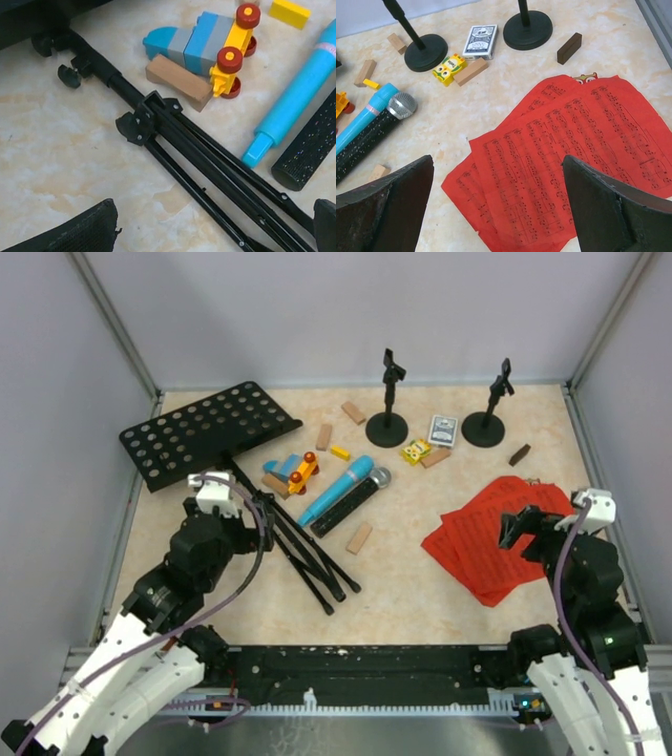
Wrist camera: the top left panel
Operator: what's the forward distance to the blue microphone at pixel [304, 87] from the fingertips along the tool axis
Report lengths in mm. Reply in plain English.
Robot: To be level with the blue microphone at pixel [304, 87], the gripper must still advance 227 millimeters.
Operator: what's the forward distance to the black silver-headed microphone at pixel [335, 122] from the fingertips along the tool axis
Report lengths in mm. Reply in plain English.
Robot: To be level with the black silver-headed microphone at pixel [335, 122], the gripper must still advance 190 millimeters.
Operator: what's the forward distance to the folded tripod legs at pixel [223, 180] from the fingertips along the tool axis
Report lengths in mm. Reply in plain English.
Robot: To be level with the folded tripod legs at pixel [223, 180], the gripper must still advance 112 millimeters.
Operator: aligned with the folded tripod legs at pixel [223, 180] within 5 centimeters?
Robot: No
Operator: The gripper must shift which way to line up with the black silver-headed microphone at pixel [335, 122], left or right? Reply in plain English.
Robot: Relative to the end effector, the black silver-headed microphone at pixel [335, 122] falls on the right.
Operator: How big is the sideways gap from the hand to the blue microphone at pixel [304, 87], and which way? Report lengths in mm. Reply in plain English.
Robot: Relative to the jaws, the side-to-side position of the blue microphone at pixel [304, 87] is 99 millimeters right.
